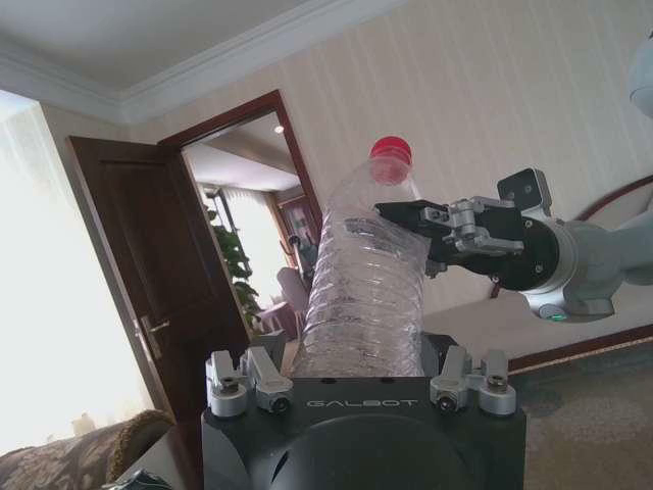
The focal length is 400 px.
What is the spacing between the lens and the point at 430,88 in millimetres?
2381

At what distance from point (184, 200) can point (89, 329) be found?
39.54 inches

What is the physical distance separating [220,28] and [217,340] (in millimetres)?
1935

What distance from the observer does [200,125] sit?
261.6cm

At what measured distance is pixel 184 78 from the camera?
8.618ft

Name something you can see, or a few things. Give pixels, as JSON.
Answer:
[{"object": "bottle", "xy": [363, 296]}]

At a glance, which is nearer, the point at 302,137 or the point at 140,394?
the point at 140,394

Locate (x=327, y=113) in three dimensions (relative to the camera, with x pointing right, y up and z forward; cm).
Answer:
(-1.2, 85.3, 250.6)

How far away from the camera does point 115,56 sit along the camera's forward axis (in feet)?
7.461

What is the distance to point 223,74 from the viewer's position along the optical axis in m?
2.581

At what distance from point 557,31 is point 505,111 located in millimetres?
497

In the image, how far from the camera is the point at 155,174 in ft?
8.241

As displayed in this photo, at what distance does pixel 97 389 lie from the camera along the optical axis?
2.168m

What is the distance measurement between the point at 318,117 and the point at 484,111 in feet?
3.241

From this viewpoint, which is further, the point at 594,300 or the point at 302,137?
the point at 302,137

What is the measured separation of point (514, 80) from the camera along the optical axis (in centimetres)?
229.2

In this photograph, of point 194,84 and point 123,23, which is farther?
point 194,84

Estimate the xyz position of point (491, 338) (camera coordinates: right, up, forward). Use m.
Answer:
(0.816, -0.443, 2.016)
